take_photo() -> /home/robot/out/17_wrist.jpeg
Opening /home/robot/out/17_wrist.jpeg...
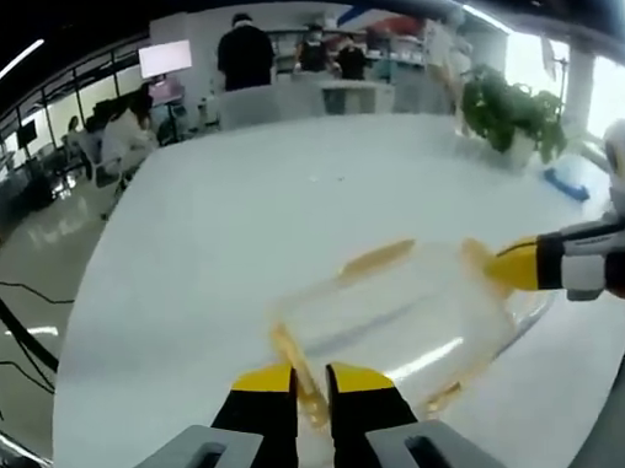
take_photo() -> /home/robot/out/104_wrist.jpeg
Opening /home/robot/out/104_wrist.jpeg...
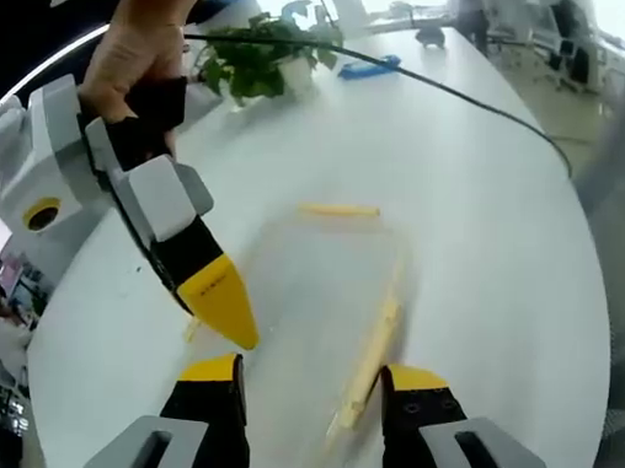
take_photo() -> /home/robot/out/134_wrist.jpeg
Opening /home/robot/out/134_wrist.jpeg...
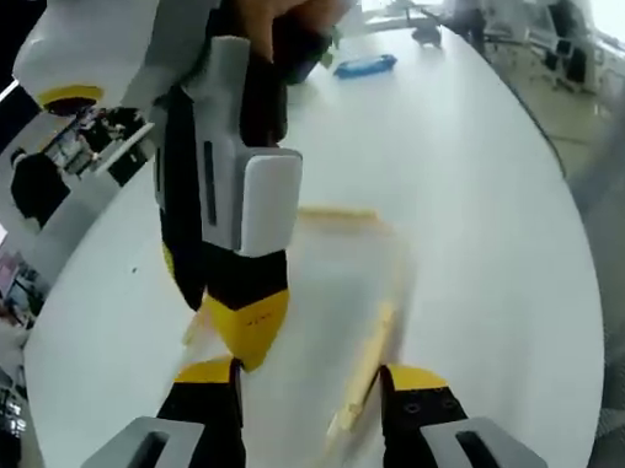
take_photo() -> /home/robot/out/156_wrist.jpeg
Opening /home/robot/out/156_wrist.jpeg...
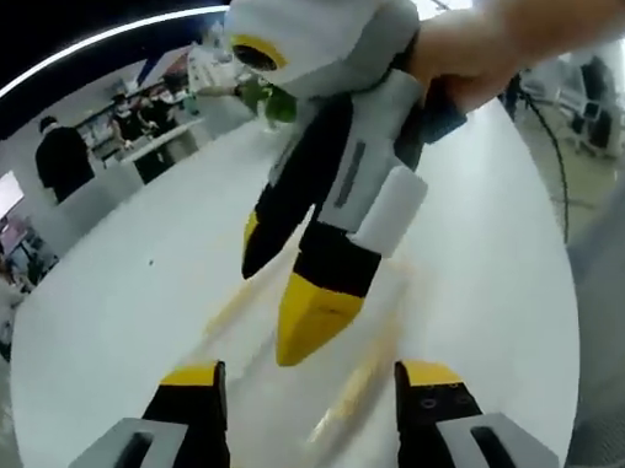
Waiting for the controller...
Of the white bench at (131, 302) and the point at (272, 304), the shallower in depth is the point at (272, 304).
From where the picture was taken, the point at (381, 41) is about 6.7 centimeters away.
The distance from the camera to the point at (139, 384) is 20.7 centimeters.
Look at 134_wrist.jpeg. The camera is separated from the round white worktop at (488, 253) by 18.1 centimeters.
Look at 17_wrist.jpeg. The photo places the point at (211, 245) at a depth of 36.4 centimeters.
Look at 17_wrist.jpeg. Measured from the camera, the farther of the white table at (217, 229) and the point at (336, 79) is the point at (336, 79).
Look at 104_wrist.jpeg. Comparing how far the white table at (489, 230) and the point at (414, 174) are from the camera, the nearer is the white table at (489, 230).
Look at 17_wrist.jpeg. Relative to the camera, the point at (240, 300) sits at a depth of 28.0 centimeters.
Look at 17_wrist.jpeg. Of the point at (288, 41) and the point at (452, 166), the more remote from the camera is the point at (288, 41).
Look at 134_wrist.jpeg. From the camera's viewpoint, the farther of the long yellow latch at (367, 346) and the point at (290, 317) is the point at (290, 317).
